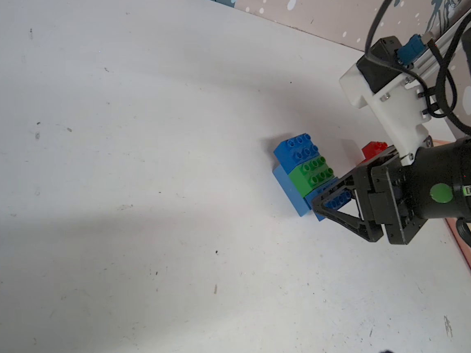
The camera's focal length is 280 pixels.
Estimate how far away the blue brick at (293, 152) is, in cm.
35.6
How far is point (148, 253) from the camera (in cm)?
23.9
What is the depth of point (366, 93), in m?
0.232
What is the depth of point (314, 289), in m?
0.301
